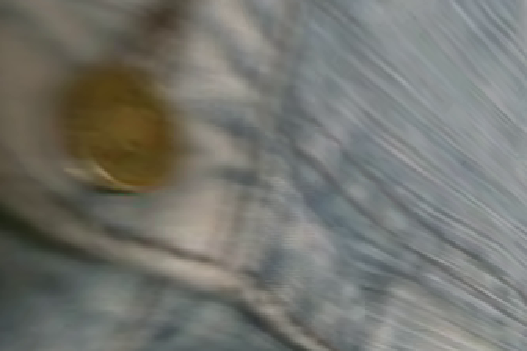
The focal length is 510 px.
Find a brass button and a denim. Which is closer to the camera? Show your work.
Brass button: pixel (118, 112), depth ≈ 8.0 cm
Denim: pixel (483, 210), depth ≈ 13.8 cm
Compare the depths: 8.0 < 13.8
Closer: brass button
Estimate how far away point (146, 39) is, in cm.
8.2
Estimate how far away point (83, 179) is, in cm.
7.8
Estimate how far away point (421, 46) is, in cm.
12.3
